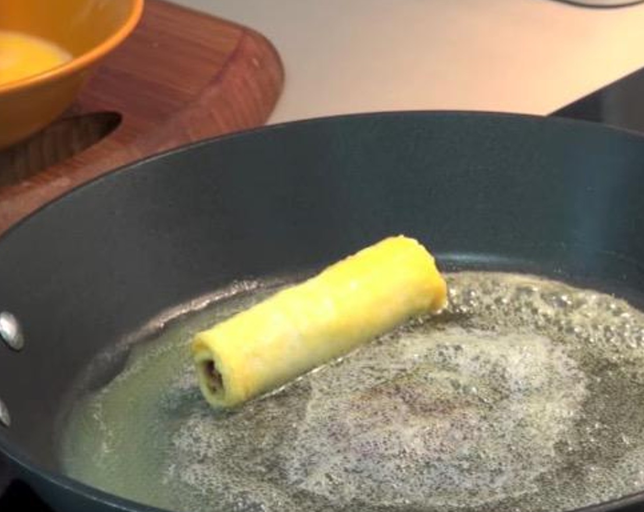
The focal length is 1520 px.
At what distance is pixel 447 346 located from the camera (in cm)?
77

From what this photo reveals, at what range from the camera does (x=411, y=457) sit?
68 centimetres

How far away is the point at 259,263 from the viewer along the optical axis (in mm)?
845

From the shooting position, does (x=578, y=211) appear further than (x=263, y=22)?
No

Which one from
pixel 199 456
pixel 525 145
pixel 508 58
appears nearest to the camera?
pixel 199 456

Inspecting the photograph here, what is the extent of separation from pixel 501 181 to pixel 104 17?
0.28 meters

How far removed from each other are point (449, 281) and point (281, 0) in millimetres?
424

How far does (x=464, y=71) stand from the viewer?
3.46 feet

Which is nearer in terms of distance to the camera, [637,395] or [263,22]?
[637,395]

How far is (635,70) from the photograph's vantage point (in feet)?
3.40

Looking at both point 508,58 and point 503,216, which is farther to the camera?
point 508,58

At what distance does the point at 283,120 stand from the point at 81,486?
0.49 meters

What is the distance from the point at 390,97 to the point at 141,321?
298 mm

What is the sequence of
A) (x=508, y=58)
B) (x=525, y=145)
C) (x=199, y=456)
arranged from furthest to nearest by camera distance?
1. (x=508, y=58)
2. (x=525, y=145)
3. (x=199, y=456)

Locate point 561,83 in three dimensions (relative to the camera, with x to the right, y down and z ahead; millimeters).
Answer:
(162, -117, 1029)

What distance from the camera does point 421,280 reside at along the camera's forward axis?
78 cm

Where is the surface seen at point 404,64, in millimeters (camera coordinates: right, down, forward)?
(58, -136, 1074)

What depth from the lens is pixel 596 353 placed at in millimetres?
755

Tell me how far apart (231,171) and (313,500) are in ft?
0.79

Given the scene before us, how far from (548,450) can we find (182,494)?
16 cm

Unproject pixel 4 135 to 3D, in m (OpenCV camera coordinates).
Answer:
(-0.18, -0.07, 0.87)

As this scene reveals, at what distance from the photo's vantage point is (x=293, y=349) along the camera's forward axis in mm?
741

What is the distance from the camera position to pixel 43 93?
0.85m
